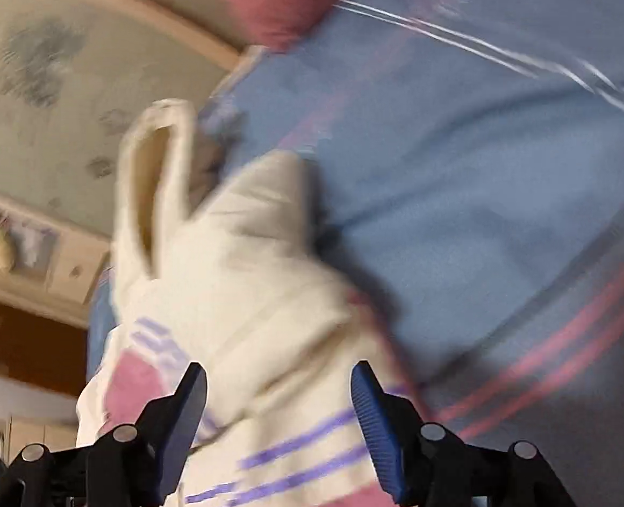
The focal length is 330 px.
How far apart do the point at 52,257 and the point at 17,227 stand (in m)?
0.222

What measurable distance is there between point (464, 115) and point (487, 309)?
5.86 inches

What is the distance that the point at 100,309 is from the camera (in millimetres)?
857

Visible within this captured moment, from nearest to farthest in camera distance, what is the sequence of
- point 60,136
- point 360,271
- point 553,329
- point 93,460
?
point 93,460
point 553,329
point 360,271
point 60,136

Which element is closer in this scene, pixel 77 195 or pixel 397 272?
pixel 397 272

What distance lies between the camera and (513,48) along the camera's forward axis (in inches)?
7.74

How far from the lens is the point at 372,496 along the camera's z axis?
0.135 meters

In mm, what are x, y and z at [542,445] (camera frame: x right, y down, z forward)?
(108, 81, 104)

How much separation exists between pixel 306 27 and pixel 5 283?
1558mm

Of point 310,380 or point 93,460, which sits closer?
point 93,460

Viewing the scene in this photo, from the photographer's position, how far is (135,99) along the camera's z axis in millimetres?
776

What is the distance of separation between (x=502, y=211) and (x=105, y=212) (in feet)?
3.853

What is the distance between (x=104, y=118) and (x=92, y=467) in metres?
1.016

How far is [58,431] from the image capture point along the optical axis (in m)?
1.201

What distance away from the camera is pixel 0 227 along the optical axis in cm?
90.6

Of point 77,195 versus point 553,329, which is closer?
point 553,329

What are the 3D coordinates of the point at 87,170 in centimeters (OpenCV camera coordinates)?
(-70.9, -28.8, 86.8)

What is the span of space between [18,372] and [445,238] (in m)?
2.116

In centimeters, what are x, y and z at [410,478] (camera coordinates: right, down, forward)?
(2.5, 5.1, 6.2)

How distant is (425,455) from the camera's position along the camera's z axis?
2.63 inches

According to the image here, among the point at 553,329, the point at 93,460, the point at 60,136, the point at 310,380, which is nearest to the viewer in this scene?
the point at 93,460

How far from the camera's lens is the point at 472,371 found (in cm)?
14.6

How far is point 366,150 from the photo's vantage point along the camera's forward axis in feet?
0.910
